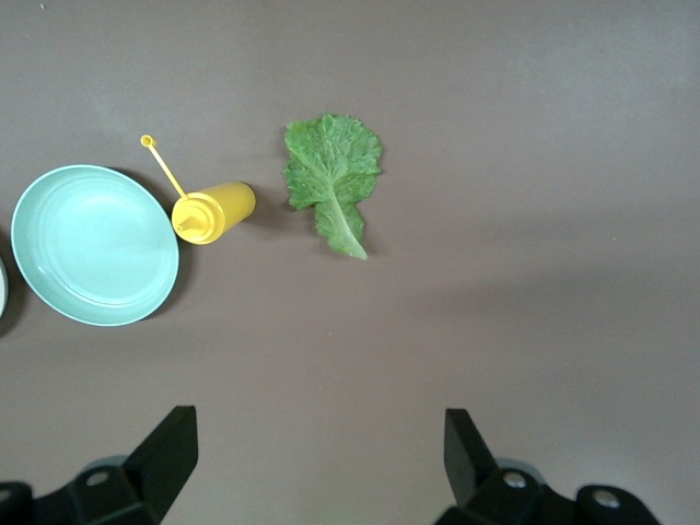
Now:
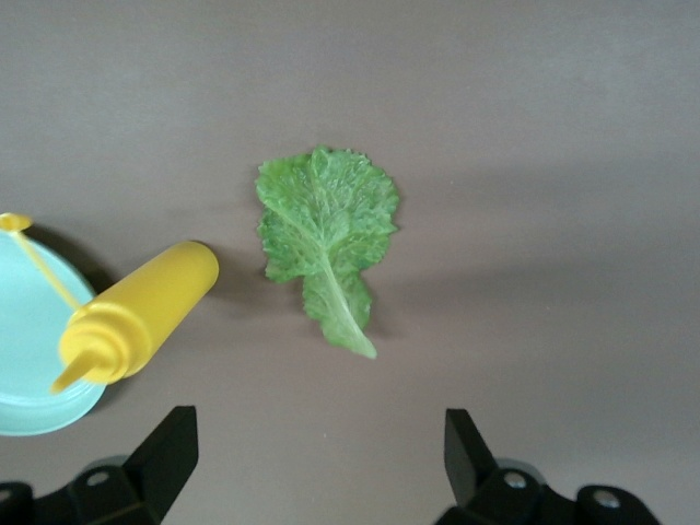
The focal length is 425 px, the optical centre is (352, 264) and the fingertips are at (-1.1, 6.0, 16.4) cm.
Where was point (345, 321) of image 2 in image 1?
[345, 232]
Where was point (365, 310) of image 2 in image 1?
[359, 228]
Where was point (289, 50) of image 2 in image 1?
[307, 48]
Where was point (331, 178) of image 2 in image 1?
[335, 134]
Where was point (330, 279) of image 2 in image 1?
[334, 204]
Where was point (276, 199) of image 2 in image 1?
[298, 147]
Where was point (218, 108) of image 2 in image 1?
[258, 87]
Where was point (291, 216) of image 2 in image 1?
[308, 158]
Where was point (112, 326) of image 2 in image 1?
[205, 205]
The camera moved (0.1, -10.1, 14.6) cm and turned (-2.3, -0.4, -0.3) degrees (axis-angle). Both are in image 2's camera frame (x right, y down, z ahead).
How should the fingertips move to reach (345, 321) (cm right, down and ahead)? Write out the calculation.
In image 1: (345, 232)
Lens distortion: small
Without the rotation = (345, 232) rotated by (2.3, 0.4, 0.3) degrees = (348, 215)
Shift in y = 215 − 321 = -106 px
Pixels from centre = 215 − 264 = -49 px
Depth = (focal length × move down − pixels from centre × move ahead) ÷ shift = (425 × (-10.1) − (-49) × 14.6) ÷ (-106) = (-4292.5 − (-715.4)) ÷ (-106) = -3577.1 ÷ (-106) = 33.7 cm
Right of the camera = (x − centre x) × depth ÷ focal length = (345 − 352) × 33.7 ÷ 425 = -0.6 cm
Down from the camera = (y − centre y) × depth ÷ focal length = (321 − 264) × 33.7 ÷ 425 = 4.5 cm
Offset = (right, down, depth) − fingertips = (-0.6, 4.5, 33.7) − (-1.1, 6.0, 16.4) = (0.5, -1.5, 17.3) cm
Would closing now pinch that exact spot? no
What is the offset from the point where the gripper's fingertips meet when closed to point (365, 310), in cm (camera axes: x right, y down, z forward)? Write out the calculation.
In image 1: (359, 228)
Lens distortion: small
Without the rotation = (359, 228) rotated by (2.3, 0.4, 0.3) degrees = (362, 211)
Shift in y = 211 − 310 = -99 px
Pixels from centre = 211 − 264 = -53 px
Depth = (focal length × move down − pixels from centre × move ahead) ÷ shift = (425 × (-10.1) − (-53) × 14.6) ÷ (-99) = (-4292.5 − (-773.8)) ÷ (-99) = -3518.7 ÷ (-99) = 35.5 cm
Right of the camera = (x − centre x) × depth ÷ focal length = (365 − 352) × 35.5 ÷ 425 = 1.1 cm
Down from the camera = (y − centre y) × depth ÷ focal length = (310 − 264) × 35.5 ÷ 425 = 3.8 cm
Offset = (right, down, depth) − fingertips = (1.1, 3.8, 35.5) − (-1.1, 6.0, 16.4) = (2.2, -2.2, 19.1) cm
Would closing now pinch that exact spot? no
